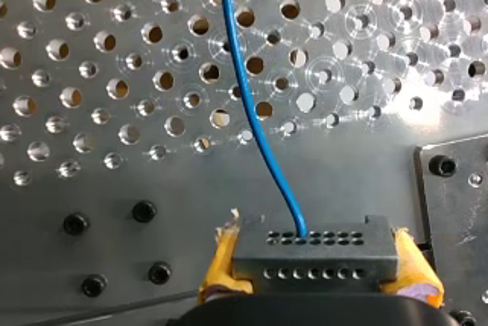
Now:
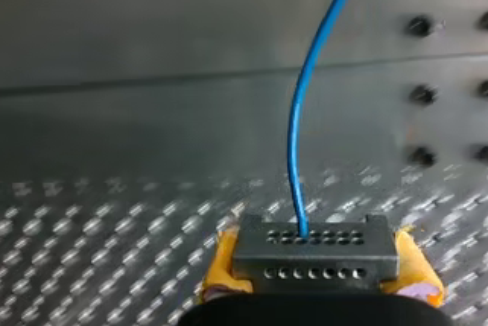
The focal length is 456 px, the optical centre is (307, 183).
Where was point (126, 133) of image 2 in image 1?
out of view
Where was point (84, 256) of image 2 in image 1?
out of view
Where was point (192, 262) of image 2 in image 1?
out of view
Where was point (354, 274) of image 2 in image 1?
moved
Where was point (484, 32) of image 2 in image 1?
[151, 284]
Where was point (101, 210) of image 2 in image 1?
out of view
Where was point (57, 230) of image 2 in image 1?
out of view
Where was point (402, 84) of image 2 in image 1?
out of view
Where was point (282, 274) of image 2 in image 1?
moved
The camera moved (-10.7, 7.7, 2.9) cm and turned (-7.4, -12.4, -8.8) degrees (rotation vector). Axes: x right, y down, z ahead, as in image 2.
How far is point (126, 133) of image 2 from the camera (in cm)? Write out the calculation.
Same point in image 1: out of view, so can't triangulate
Estimated depth ≈ 24.3 cm
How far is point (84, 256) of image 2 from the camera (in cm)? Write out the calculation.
Same point in image 1: out of view, so can't triangulate
Estimated depth ≈ 27.2 cm
